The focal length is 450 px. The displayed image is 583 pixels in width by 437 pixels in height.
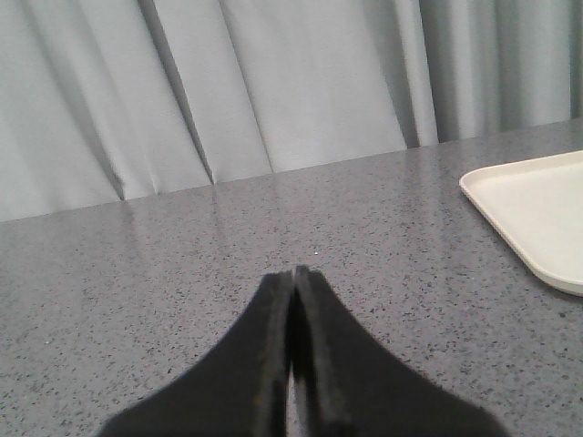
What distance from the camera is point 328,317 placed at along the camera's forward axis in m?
0.09

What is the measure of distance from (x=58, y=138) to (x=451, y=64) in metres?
0.56

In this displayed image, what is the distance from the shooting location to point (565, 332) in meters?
0.23

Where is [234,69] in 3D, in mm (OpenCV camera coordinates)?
(-76, -169, 589)

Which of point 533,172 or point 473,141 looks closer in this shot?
point 533,172

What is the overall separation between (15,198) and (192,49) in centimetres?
36.2

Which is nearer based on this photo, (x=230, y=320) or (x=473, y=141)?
(x=230, y=320)

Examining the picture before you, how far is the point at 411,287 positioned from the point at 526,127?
43.4cm

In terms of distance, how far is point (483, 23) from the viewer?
593mm

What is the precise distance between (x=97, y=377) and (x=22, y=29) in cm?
51.0

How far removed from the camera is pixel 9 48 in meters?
0.59

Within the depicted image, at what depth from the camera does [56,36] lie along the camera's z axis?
0.60m

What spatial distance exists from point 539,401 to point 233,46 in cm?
53.0

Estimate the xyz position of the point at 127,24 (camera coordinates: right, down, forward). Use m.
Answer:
(-0.209, -0.221, 0.572)

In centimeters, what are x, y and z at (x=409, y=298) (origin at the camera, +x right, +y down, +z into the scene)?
(7.5, 6.4, 28.6)

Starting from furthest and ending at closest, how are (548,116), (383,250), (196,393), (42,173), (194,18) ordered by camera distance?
(42,173), (548,116), (194,18), (383,250), (196,393)

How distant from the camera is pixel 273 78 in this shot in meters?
0.61

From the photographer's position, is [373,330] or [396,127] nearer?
[373,330]

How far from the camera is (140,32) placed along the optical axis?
1.900 ft

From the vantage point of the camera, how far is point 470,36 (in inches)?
22.87

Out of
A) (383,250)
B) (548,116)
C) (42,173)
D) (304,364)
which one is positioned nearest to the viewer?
(304,364)

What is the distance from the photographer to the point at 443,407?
62 mm

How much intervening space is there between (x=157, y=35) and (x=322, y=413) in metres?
0.61
